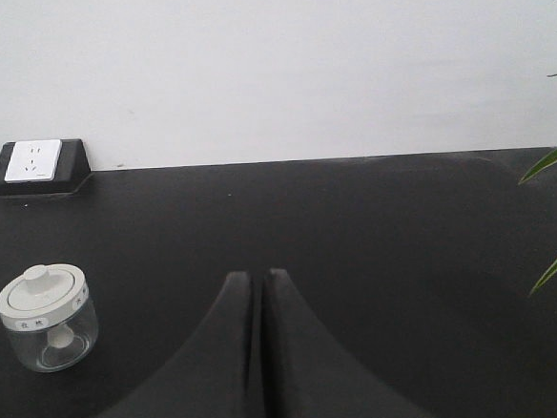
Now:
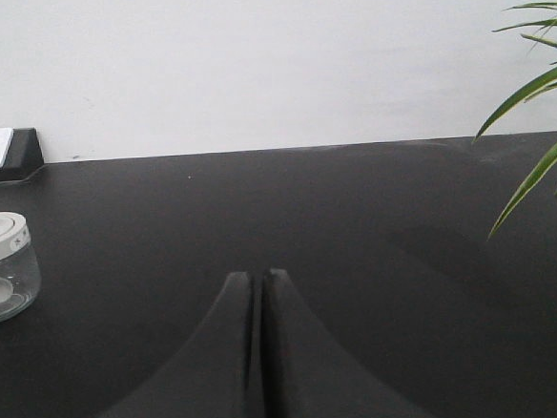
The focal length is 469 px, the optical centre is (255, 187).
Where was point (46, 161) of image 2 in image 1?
[92, 170]
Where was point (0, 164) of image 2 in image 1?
[51, 178]
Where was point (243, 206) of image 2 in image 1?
[283, 235]
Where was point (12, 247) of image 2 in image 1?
[74, 307]
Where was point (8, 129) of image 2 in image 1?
[56, 141]
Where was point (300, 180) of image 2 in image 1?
[340, 203]
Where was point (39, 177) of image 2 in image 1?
[87, 188]
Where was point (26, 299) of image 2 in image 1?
[86, 344]
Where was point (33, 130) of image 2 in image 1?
[80, 141]
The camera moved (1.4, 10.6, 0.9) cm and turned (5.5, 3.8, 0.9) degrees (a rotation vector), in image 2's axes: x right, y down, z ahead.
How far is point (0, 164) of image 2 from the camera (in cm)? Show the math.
In image 1: (51, 178)
Lens distortion: small
Without the rotation = (51, 178) rotated by (-5.5, -3.8, -0.9) degrees = (12, 227)
Shift in y = 227 - 164 = 63 px
Pixels from centre = 227 - 187 = 40 px
Depth = (focal length · move down - pixels from centre · move ahead) / shift = (469 · 10.6 - 40 · 0.9) / 63 = (4971.4 - 36) / 63 = 4935.4 / 63 = 78.3 cm
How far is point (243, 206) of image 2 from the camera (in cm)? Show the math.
In image 1: (283, 235)
Lens distortion: small
Without the rotation = (283, 235) rotated by (-5.5, -3.8, -0.9) degrees = (253, 281)
Shift in y = 281 - 206 = 75 px
Pixels from centre = 281 - 187 = 94 px
Depth = (focal length · move down - pixels from centre · move ahead) / shift = (469 · 10.6 - 94 · 0.9) / 75 = (4971.4 - 84.6) / 75 = 4886.8 / 75 = 65.2 cm
